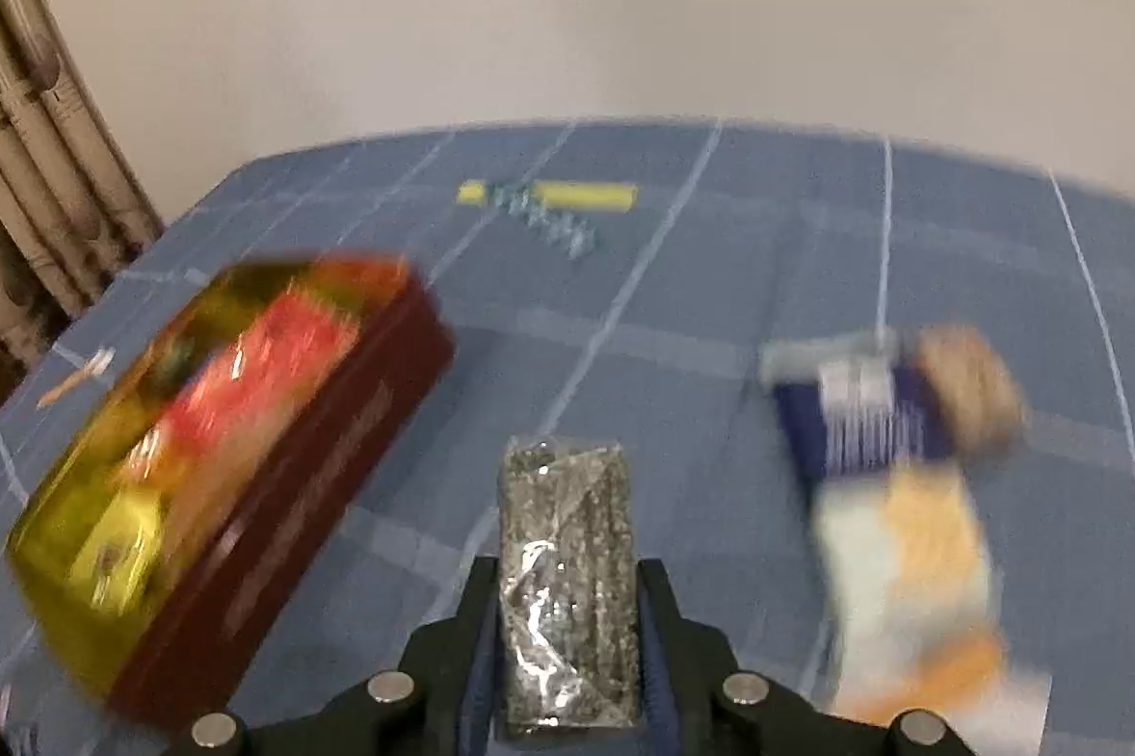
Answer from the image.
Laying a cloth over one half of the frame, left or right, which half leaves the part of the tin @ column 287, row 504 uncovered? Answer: right
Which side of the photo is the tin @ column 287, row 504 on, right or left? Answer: left
